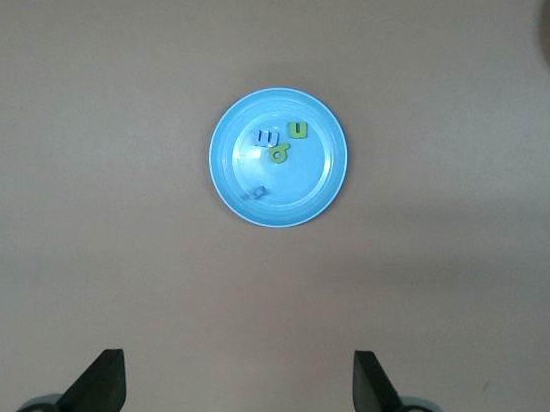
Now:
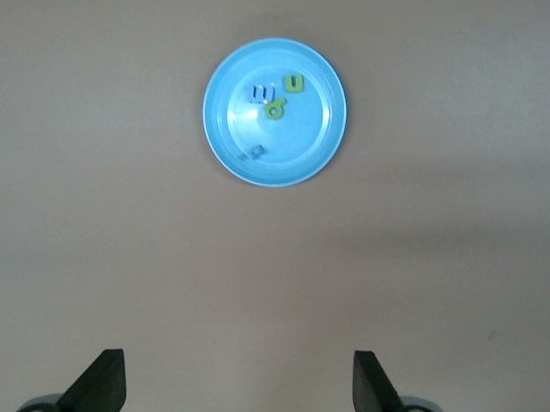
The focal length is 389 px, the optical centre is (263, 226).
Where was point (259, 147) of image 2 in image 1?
[262, 188]
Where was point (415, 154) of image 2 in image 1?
[412, 202]
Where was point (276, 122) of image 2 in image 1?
[279, 165]
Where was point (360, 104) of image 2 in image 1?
[361, 152]
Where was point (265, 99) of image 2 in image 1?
[270, 143]
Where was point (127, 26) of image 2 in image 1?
[142, 69]
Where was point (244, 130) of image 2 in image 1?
[248, 171]
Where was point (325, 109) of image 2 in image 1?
[327, 155]
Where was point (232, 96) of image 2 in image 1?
[238, 139]
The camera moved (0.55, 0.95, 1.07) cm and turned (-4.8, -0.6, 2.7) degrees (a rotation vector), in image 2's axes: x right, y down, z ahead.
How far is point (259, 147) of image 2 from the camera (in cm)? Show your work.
Match in image 1: (262, 188)
Lens distortion: small
With the camera's turn undone = (262, 188) rotated by (4.8, 0.6, -2.7) degrees = (264, 155)
Parallax in y = 155 - 147 = 8 px, too small to triangulate
Depth ≈ 56.6 cm
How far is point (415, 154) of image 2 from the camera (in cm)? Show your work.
Match in image 1: (412, 202)
Lens distortion: small
With the camera's turn undone = (412, 202) rotated by (4.8, 0.6, -2.7) degrees = (416, 162)
Parallax in y = 162 - 154 = 8 px, too small to triangulate
Depth ≈ 55.8 cm
